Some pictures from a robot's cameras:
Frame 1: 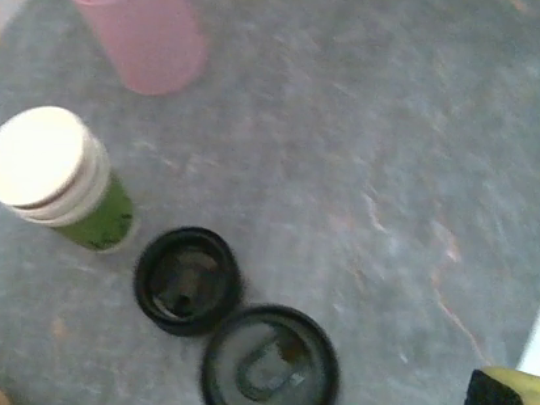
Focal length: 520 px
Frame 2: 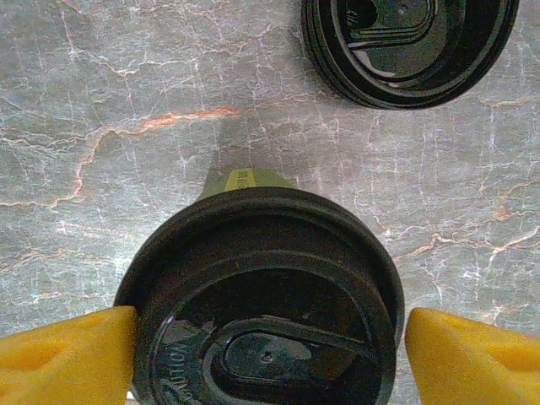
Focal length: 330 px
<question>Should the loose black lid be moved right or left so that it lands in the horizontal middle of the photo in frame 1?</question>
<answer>right</answer>
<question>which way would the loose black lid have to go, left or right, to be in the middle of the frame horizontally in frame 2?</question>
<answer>left</answer>
